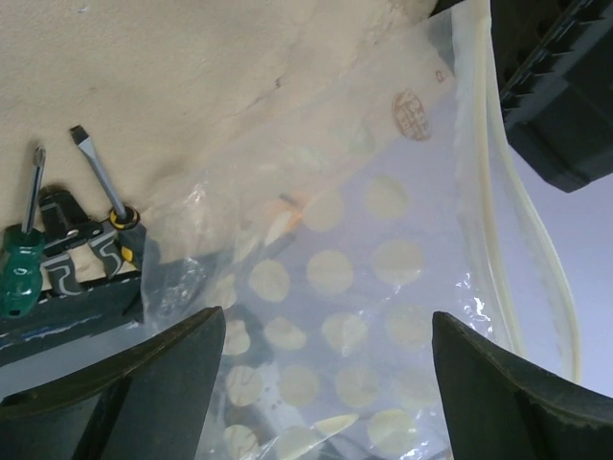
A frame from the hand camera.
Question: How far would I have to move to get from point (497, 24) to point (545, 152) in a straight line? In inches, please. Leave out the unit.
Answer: 4.7

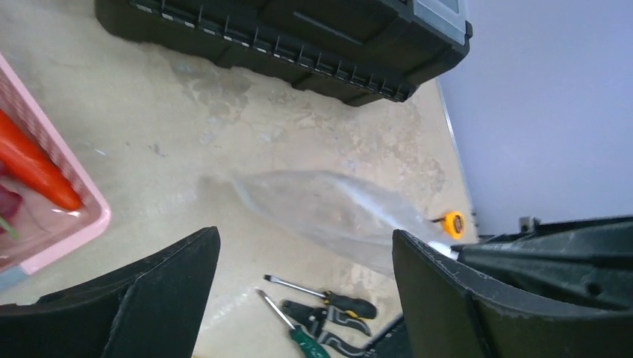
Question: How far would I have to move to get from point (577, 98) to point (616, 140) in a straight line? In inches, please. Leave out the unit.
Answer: 4.0

